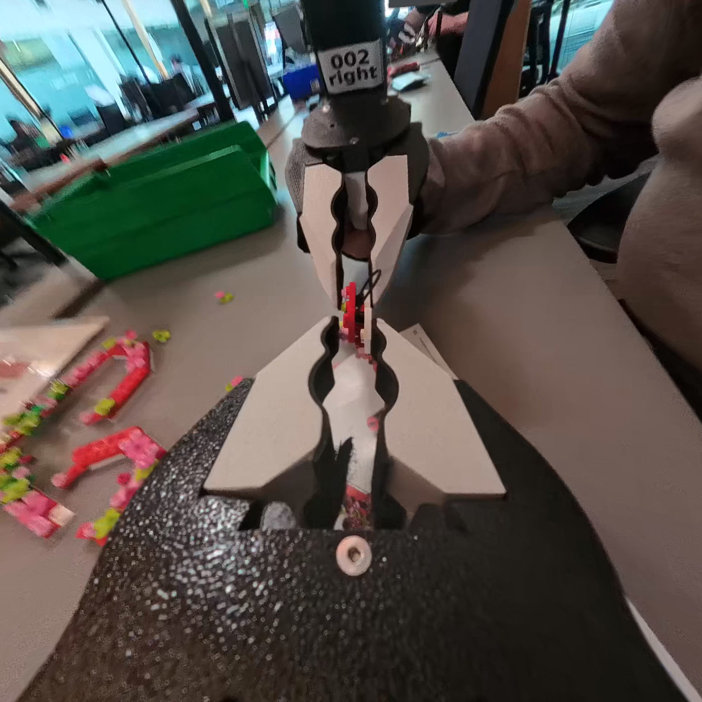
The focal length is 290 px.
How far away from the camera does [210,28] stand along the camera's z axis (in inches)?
48.20

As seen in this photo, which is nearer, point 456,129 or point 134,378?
point 134,378

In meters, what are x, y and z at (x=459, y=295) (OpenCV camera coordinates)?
(0.090, -0.046, 0.245)

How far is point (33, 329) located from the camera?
0.382 meters

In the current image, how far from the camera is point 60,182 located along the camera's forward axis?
145.5 centimetres

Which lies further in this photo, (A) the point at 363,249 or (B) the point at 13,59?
(B) the point at 13,59

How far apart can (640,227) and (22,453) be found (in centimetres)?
48.6

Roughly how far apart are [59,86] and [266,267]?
7.157 m

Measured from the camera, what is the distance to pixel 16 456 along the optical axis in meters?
0.219

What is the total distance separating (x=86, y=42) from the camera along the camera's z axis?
4.582 m

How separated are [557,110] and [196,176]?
383 mm

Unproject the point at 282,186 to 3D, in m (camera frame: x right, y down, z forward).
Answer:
(-0.127, -0.303, 0.541)

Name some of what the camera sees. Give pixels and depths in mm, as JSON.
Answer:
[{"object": "green bin", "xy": [159, 197], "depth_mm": 364}]

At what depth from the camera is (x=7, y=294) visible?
279.1 centimetres

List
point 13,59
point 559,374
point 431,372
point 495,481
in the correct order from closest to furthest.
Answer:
point 495,481
point 431,372
point 559,374
point 13,59

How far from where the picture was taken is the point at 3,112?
13.905 feet

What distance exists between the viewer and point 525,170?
0.279 metres

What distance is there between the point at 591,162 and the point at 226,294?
38.5 cm
